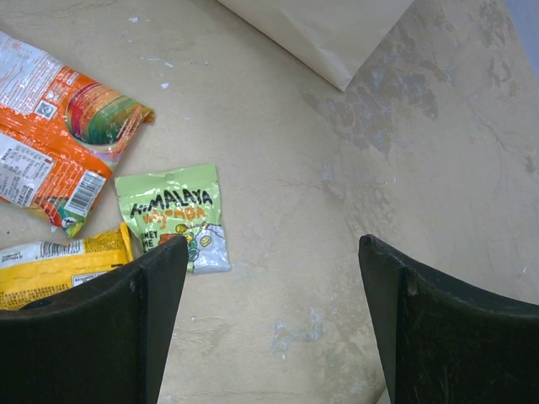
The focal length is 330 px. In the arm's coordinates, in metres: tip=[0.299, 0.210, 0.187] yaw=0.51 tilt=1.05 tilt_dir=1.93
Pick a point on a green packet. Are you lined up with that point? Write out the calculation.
Green packet: pixel (163, 205)
Where the gripper would land if lowered straight down: (228, 247)
Error right in the image ≈ -0.061 m
Error up in the image ≈ 0.037 m
Image right, in the arm's axes = (cos(yaw), sin(yaw)) = (cos(0.51), sin(0.51)) = (0.873, 0.488)
Image up, in the arm's axes = (-sin(yaw), cos(yaw)) = (-0.488, 0.873)
Move = error right · image right + error up · image up = -0.061 · (0.873, 0.488) + 0.037 · (-0.488, 0.873) = (-0.071, 0.003) m
Target = tip + move = (0.299, 0.210) + (-0.071, 0.003) = (0.228, 0.213) m
Length of the move = √((-0.071)² + 0.003²) = 0.071 m
Lined up (within 0.02 m)? 0.071 ≥ 0.02, so no
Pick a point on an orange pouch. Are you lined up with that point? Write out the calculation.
Orange pouch: pixel (68, 126)
Where the gripper would land if lowered straight down: (228, 247)
Error right in the image ≈ -0.135 m
Error up in the image ≈ 0.095 m
Image right, in the arm's axes = (cos(yaw), sin(yaw)) = (cos(0.51), sin(0.51)) = (0.873, 0.488)
Image up, in the arm's axes = (-sin(yaw), cos(yaw)) = (-0.488, 0.873)
Move = error right · image right + error up · image up = -0.135 · (0.873, 0.488) + 0.095 · (-0.488, 0.873) = (-0.164, 0.017) m
Target = tip + move = (0.299, 0.210) + (-0.164, 0.017) = (0.135, 0.227) m
Length of the move = √((-0.164)² + 0.017²) = 0.165 m
Lined up (within 0.02 m)? 0.165 ≥ 0.02, so no
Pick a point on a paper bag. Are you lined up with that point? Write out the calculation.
Paper bag: pixel (332, 35)
Where the gripper would land if lowered straight down: (228, 247)
Error right in the image ≈ 0.086 m
Error up in the image ≈ 0.197 m
Image right, in the arm's axes = (cos(yaw), sin(yaw)) = (cos(0.51), sin(0.51)) = (0.873, 0.488)
Image up, in the arm's axes = (-sin(yaw), cos(yaw)) = (-0.488, 0.873)
Move = error right · image right + error up · image up = 0.086 · (0.873, 0.488) + 0.197 · (-0.488, 0.873) = (-0.021, 0.214) m
Target = tip + move = (0.299, 0.210) + (-0.021, 0.214) = (0.278, 0.424) m
Length of the move = √((-0.021)² + 0.214²) = 0.215 m
Lined up (within 0.02 m)? 0.215 ≥ 0.02, so no
